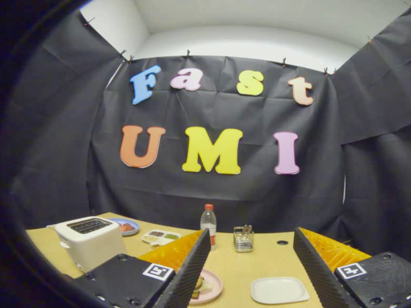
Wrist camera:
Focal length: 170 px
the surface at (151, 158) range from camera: 111.0cm
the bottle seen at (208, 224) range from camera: 61.8cm
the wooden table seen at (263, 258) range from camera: 50.9cm
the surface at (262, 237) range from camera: 75.7cm
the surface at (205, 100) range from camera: 115.1cm
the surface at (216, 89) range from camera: 116.2cm
